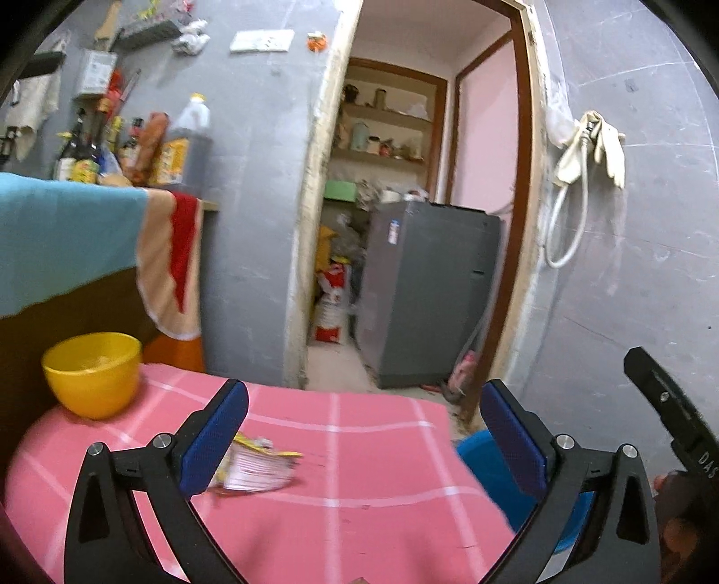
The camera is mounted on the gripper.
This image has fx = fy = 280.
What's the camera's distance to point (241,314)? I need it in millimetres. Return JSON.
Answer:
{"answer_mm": 682}
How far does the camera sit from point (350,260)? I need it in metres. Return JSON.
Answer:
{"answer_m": 1.738}
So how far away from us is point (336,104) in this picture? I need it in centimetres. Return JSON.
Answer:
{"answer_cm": 59.6}
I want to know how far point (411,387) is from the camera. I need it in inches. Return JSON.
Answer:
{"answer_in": 51.0}
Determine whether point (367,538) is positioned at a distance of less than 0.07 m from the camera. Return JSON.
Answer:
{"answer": false}
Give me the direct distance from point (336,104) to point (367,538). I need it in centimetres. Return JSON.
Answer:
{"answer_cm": 84.0}
